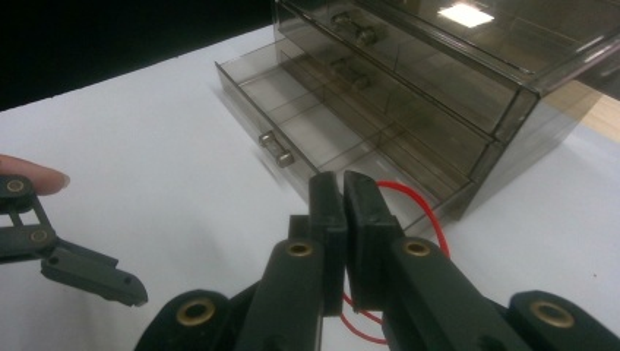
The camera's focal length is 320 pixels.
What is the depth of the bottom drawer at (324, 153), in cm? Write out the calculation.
True size ~ 8.2 cm
Edges: (299, 189), (359, 106)
Apparent size = sqrt((359 - 299)**2 + (189 - 106)**2) = 102 px
Distance from the camera = focal length * true size / apparent size = 320 * 8.2 / 102 = 25.7 cm
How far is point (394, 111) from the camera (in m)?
0.22
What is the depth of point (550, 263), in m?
0.20
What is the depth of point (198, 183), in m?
0.24
